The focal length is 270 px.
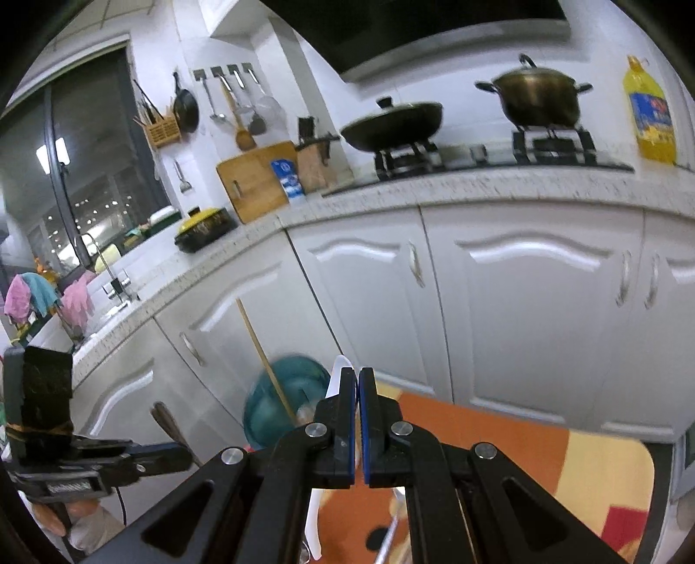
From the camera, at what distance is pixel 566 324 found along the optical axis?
0.410 metres

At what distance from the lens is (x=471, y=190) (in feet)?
1.253

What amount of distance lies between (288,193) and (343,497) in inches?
41.63

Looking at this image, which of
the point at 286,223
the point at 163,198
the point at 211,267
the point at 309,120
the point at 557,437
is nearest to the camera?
the point at 557,437

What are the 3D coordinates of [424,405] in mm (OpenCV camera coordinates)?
(108, 141, 362)

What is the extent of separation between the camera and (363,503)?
10.31 inches

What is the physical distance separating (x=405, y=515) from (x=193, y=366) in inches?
24.29

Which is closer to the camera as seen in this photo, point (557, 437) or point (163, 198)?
point (557, 437)

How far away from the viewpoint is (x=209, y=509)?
0.044 metres

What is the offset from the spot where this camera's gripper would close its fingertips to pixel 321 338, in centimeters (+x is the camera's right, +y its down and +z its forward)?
(-10.4, 7.3, 83.2)

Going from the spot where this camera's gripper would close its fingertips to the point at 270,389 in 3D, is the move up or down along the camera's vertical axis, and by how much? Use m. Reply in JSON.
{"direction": "down", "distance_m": 0.067}

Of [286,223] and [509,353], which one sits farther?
[286,223]

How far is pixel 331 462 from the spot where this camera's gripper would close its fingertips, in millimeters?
59

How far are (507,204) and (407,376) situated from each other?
2.131 feet

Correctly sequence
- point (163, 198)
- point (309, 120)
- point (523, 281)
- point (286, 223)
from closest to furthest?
point (523, 281) → point (286, 223) → point (309, 120) → point (163, 198)

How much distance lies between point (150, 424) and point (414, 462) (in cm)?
76.0

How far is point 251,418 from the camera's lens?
0.287 metres

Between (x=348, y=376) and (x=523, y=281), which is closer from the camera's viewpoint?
(x=348, y=376)

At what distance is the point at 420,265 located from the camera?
0.572 meters

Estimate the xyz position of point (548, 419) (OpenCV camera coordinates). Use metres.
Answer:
(0.566, 0.318, 0.561)

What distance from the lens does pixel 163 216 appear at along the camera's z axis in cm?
93.5

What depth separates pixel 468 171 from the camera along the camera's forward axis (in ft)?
1.314

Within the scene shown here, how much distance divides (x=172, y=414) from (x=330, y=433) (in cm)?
72.5

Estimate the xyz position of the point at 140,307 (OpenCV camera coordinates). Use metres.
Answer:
(-0.482, -0.001, 0.479)

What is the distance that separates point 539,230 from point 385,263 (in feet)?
1.200

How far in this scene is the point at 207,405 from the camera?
0.649 metres

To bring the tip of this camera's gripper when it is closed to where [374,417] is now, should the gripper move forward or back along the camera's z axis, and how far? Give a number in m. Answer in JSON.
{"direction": "back", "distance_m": 0.040}
